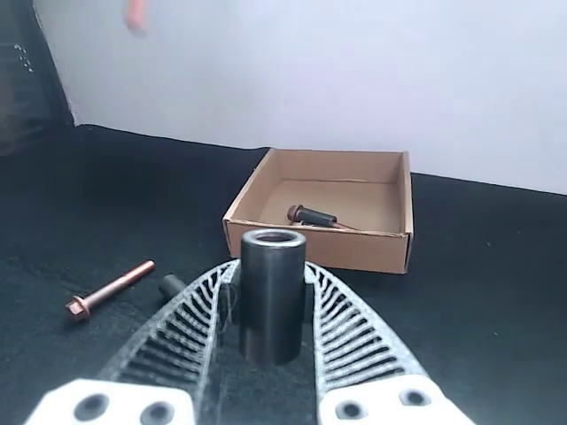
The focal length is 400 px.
Prompt: Please determine whether the point at (336, 90) is closer to the camera than the black sleeve at (274, 296).
1. No
2. Yes
Response: 1. No

Prompt: Which lies at a shorter distance from the camera: the point at (487, 285) or the point at (255, 190)?
1. the point at (255, 190)
2. the point at (487, 285)
Response: 2. the point at (487, 285)

Prompt: Is the point at (109, 329) farther from the camera than the point at (142, 378)?
1. No
2. Yes
Response: 2. Yes

Prompt: Hey, which is nearer the camera, the point at (432, 333) or the point at (223, 179)?
1. the point at (223, 179)
2. the point at (432, 333)
Response: 2. the point at (432, 333)

Prompt: Could you work out the distance between the black sleeve at (274, 296) and the point at (336, 90)?
1. 56.3 centimetres
2. 40.0 centimetres
Response: 2. 40.0 centimetres

